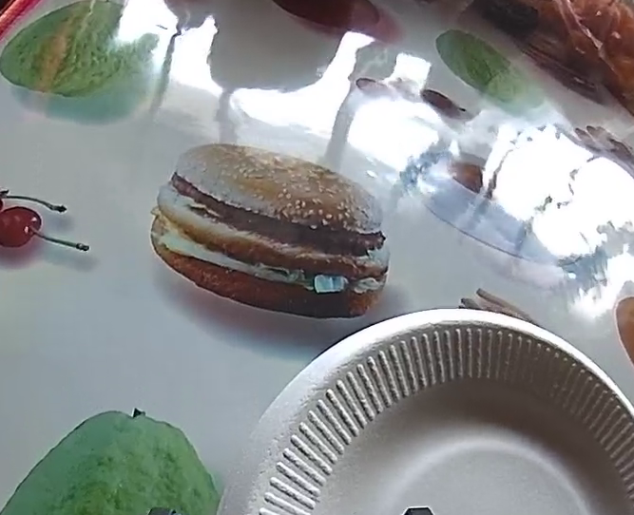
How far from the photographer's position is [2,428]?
0.489ft

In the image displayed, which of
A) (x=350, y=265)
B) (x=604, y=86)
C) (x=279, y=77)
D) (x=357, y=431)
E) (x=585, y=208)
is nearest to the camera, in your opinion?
(x=357, y=431)

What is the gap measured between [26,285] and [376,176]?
16.2 centimetres

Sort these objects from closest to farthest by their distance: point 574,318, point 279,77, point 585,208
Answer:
point 574,318, point 279,77, point 585,208

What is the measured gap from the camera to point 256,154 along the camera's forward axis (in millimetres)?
254

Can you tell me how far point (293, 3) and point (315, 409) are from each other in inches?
11.53

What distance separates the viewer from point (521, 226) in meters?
0.290

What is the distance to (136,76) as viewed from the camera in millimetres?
263

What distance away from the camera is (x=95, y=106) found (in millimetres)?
241

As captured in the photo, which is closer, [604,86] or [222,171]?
[222,171]

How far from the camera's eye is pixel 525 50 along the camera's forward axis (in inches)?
18.08

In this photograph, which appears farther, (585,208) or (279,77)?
(585,208)

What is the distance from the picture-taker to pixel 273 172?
251mm

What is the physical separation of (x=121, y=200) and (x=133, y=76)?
82 millimetres

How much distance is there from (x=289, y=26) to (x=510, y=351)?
0.794 feet

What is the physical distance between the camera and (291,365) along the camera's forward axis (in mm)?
196

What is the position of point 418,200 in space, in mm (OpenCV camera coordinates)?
(48, -28, 273)

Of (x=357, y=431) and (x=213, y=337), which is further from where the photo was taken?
(x=213, y=337)

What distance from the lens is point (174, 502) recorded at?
154 mm

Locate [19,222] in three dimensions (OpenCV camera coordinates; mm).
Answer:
(-107, -16, 194)

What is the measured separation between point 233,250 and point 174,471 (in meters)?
0.088

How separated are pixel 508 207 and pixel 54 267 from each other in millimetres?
220

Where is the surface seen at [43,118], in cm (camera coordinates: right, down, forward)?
(-11.5, -6.4, 22.8)
